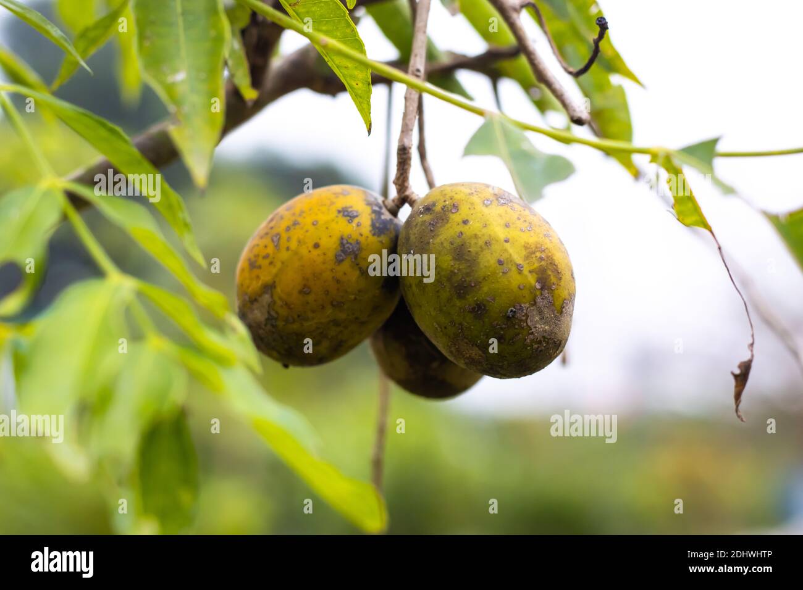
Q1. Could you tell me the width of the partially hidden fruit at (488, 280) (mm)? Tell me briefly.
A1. Roughly 48 millimetres.

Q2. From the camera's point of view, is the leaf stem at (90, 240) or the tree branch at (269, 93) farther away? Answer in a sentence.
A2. It's the tree branch.

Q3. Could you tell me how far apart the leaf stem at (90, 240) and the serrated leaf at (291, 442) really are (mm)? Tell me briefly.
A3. Estimated: 97 millimetres.

